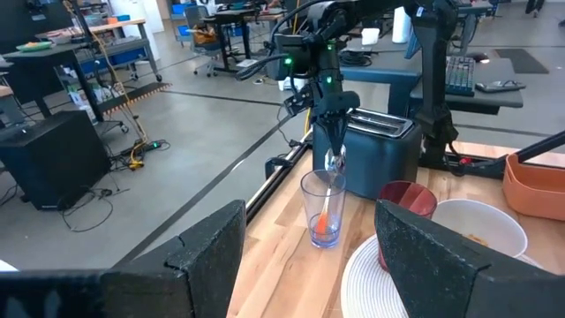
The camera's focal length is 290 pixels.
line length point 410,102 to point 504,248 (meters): 0.68
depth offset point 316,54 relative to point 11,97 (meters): -1.59
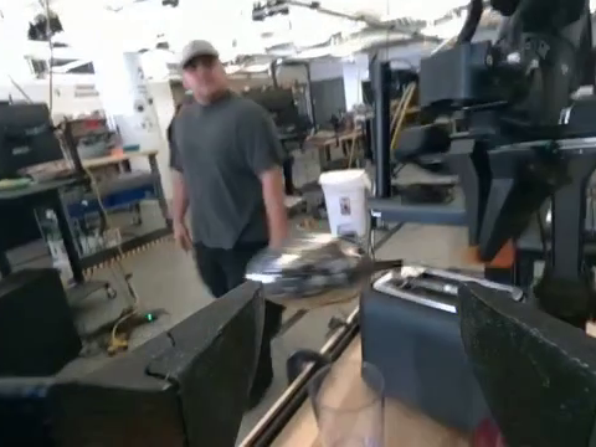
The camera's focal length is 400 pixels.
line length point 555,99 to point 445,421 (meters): 0.45
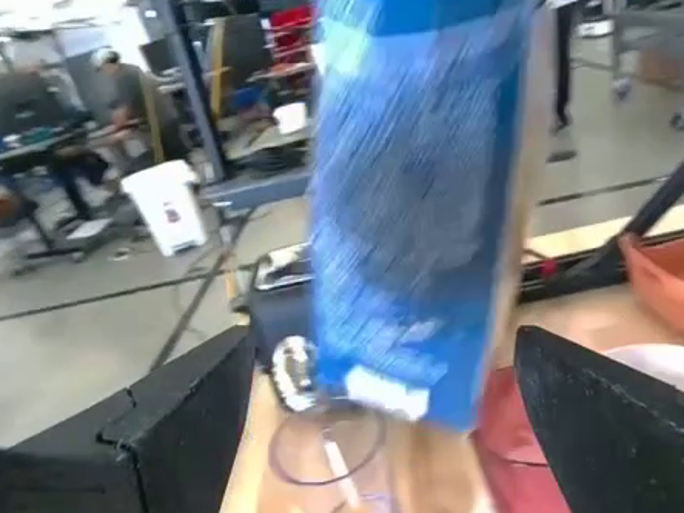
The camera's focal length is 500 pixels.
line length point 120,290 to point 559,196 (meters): 2.79
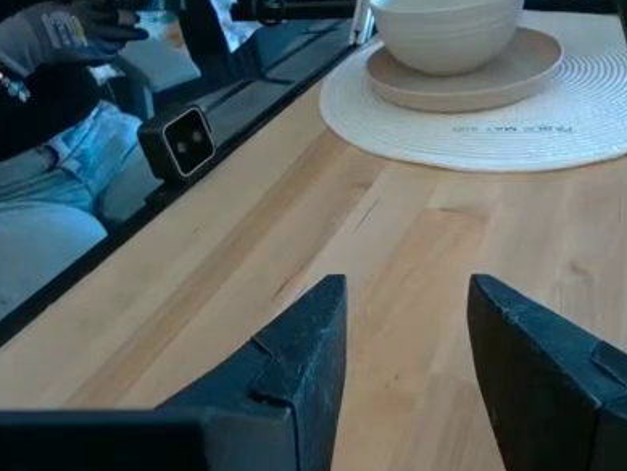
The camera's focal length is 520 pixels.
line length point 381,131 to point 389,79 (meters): 0.09
